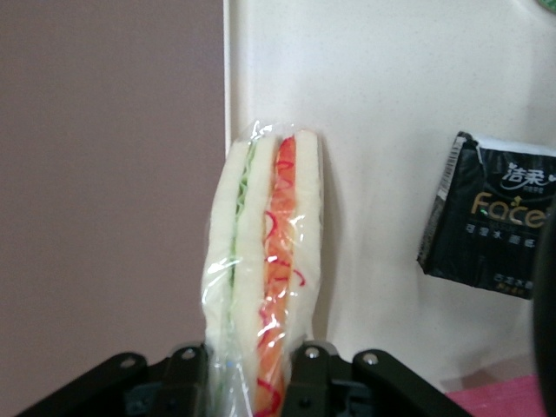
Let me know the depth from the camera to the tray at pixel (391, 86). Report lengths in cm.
17.8cm
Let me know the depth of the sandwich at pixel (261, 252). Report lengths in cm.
13.8cm
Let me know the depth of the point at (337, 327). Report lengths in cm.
21.3cm
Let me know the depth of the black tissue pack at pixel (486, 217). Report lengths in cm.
15.5cm
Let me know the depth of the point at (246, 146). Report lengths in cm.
18.1cm
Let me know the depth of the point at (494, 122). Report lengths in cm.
17.2cm
